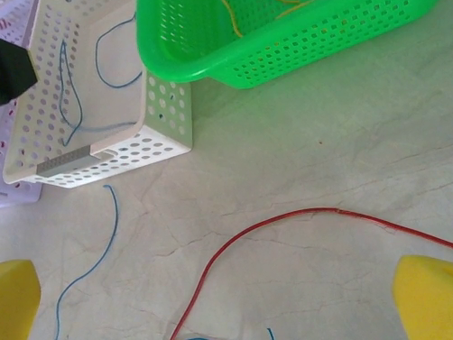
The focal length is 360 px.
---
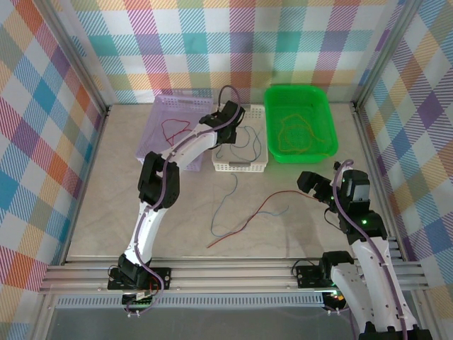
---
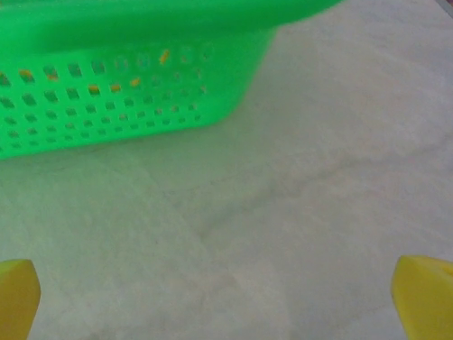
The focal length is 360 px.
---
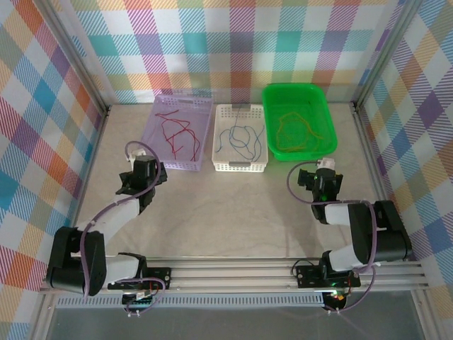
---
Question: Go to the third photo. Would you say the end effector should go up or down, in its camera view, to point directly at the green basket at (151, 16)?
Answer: up

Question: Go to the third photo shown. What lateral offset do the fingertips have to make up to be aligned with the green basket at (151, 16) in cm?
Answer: 1.6 cm left

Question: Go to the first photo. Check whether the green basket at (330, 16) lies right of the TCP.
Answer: yes

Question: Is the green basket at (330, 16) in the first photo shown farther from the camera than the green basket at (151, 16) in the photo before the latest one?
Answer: yes

